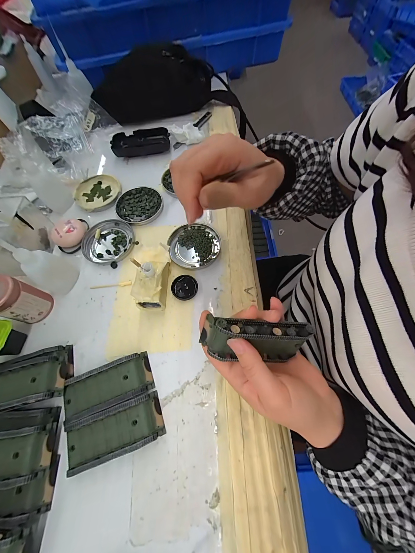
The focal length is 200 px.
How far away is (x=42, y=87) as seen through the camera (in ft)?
1.787

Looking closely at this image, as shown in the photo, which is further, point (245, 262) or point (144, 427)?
point (245, 262)

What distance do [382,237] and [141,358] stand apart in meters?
0.273

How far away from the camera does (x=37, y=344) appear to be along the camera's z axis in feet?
0.874

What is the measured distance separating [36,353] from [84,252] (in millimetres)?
146

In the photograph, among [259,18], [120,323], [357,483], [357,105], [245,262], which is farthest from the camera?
[357,105]

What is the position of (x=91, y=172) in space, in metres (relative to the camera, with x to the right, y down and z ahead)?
(-0.236, -0.213, 0.417)

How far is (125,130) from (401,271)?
1.758 feet

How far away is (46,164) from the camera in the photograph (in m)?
0.416

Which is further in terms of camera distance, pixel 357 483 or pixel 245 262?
pixel 245 262

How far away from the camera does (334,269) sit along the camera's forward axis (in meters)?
0.214

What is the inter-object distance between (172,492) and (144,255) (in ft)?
0.836

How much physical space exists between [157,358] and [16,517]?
175 millimetres

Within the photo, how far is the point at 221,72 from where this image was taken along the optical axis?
0.536 meters

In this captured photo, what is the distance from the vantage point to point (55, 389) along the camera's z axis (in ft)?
0.730

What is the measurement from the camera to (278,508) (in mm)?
187

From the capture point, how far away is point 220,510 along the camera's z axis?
19.3 cm

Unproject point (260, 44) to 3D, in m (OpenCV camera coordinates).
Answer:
(0.131, -0.569, 0.501)

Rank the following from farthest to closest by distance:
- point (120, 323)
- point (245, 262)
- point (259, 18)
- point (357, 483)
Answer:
point (259, 18)
point (245, 262)
point (120, 323)
point (357, 483)

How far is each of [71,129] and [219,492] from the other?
2.038 feet

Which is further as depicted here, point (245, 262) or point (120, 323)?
point (245, 262)

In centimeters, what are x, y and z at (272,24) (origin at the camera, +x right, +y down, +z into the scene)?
(15.4, -59.5, 48.3)

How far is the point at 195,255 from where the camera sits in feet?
1.012
